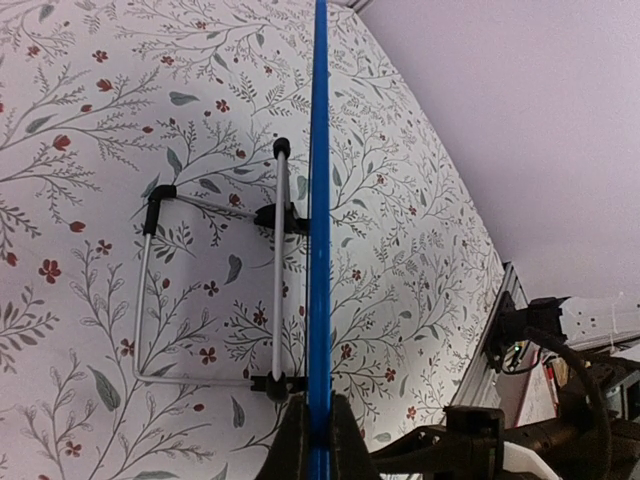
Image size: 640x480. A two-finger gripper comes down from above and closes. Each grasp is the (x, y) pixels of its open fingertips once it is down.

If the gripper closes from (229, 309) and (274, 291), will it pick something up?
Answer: No

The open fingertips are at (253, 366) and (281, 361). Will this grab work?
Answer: Yes

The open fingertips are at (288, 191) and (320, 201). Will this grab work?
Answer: No

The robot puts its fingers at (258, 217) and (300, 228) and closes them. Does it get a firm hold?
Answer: Yes

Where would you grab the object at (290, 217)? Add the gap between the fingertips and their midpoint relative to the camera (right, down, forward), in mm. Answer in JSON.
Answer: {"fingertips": [[259, 193], [297, 204]], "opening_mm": 44, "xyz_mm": [-37, -36, 332]}

